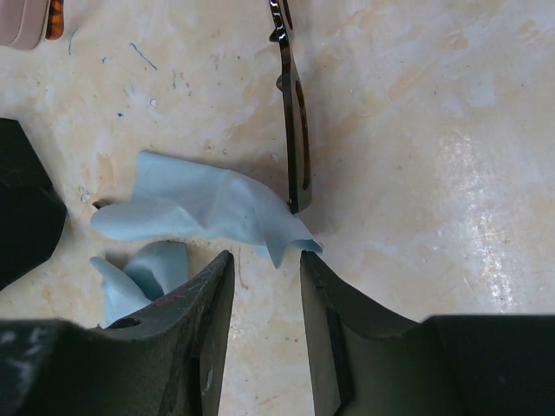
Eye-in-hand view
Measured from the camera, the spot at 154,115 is 20.7cm away.
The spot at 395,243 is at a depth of 17.8cm.
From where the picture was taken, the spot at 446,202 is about 16.8cm away.
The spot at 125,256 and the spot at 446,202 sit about 20.0cm from each other.
